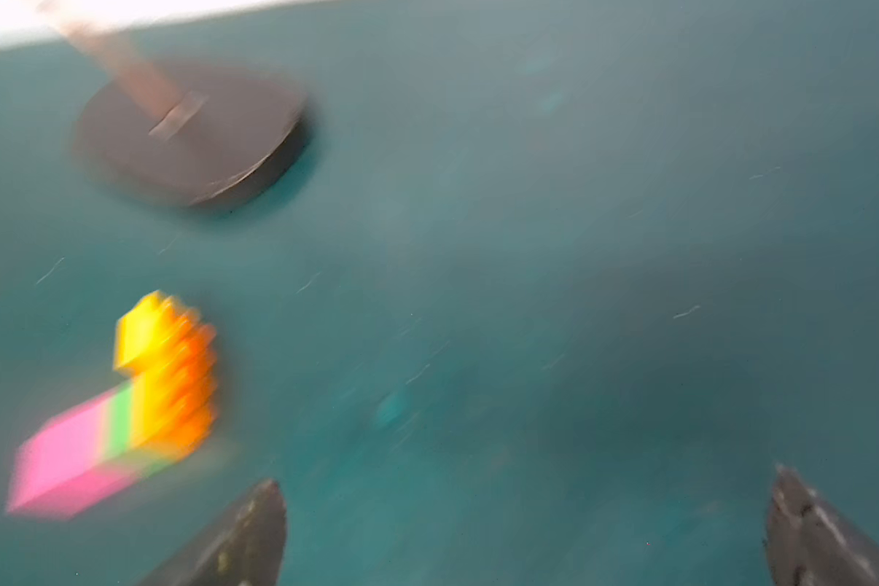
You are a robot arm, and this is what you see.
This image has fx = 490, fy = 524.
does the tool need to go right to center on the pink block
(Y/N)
N.

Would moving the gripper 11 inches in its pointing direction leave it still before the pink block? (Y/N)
N.

